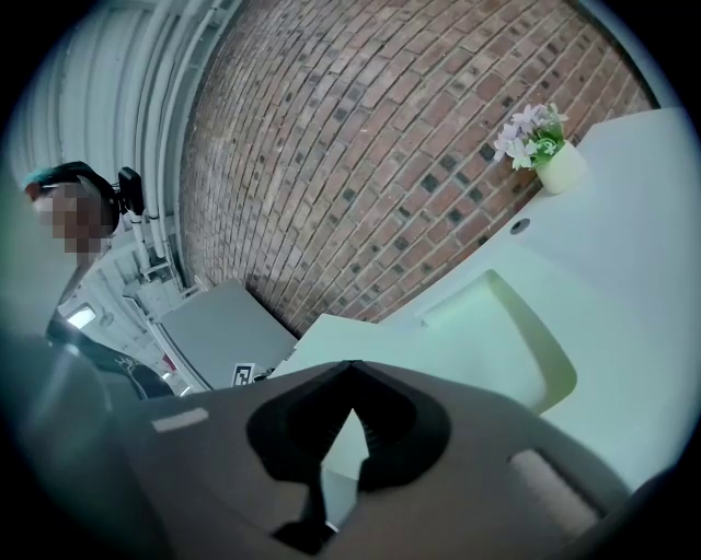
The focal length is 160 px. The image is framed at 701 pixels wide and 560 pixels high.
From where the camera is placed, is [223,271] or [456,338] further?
[223,271]

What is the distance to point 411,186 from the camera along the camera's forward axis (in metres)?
0.428

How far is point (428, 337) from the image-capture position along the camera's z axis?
341 millimetres

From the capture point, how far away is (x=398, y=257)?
21.44 inches

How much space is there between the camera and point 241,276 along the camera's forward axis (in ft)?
3.241

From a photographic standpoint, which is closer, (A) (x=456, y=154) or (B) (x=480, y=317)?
(B) (x=480, y=317)

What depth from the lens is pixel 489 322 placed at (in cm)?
22.6

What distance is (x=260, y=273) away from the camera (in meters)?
0.888

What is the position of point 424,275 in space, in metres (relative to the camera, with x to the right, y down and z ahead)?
(0.254, -0.017, 0.535)

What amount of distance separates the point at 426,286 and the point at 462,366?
36.7 cm

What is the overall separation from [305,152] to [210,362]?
0.954 metres

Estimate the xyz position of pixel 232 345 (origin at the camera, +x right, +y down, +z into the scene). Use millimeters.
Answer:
(-577, 321, 680)

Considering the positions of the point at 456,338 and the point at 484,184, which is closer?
the point at 456,338

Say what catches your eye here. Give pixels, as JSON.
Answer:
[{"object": "sink basin", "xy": [503, 351]}]

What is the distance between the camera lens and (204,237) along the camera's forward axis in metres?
1.003

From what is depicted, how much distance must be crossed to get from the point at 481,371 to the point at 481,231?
40.7 centimetres

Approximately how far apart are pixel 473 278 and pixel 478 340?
11.9 cm

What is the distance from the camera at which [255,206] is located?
677mm
